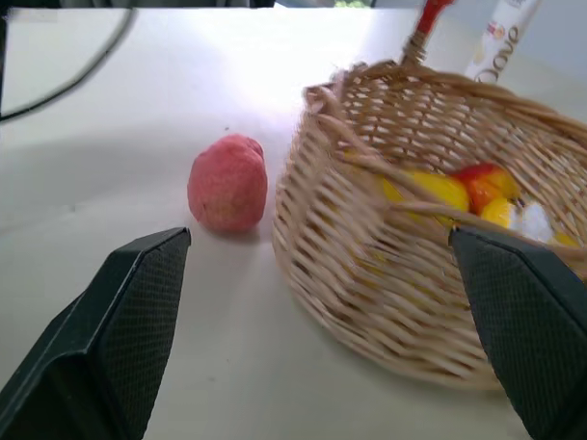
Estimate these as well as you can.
Using depth, how far is the point at (382, 284) from the point at (238, 242)? A rough figure will do. Answer: 5 inches
Depth ordering question: the point at (446, 213) in front of the point at (382, 284) relative to the camera? (Y/N) Answer: Y
The point at (462, 185) or the point at (174, 310): which one is farther away from the camera? Answer: The point at (462, 185)
